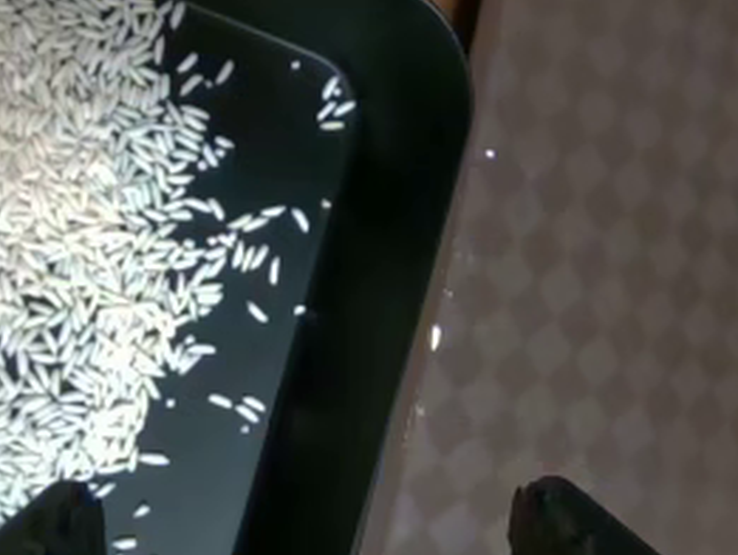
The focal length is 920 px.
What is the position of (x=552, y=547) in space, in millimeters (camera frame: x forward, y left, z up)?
(85, -16, -24)

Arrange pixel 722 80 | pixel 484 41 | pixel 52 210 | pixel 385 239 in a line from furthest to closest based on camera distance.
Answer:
pixel 722 80
pixel 484 41
pixel 385 239
pixel 52 210

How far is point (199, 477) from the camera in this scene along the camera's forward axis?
0.227 meters

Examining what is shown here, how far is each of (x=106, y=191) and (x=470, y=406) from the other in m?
0.115

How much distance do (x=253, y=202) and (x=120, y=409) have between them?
59mm

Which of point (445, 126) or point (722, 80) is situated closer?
point (445, 126)

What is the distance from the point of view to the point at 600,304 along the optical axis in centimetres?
27.6

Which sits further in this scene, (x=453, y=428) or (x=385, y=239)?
(x=453, y=428)

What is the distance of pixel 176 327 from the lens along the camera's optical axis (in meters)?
0.222

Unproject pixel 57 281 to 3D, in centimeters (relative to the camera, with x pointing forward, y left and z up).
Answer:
(20.9, 7.2, -0.1)

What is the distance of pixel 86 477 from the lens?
0.705 ft

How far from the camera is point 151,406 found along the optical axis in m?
0.221

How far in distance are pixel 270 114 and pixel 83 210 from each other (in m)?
0.053

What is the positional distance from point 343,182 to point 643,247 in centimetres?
9.9

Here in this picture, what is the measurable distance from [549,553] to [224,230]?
0.154 m

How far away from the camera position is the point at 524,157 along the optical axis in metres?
0.262

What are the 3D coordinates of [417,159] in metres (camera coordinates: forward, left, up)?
(0.225, -0.011, 0.029)

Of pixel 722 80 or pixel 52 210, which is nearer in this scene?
pixel 52 210

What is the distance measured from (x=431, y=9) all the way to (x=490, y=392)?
0.362 ft

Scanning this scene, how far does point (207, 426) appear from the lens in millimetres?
227

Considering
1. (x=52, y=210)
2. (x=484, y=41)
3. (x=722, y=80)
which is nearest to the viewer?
(x=52, y=210)

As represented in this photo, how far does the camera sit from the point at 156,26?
0.706 feet

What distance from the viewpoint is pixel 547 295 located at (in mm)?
268
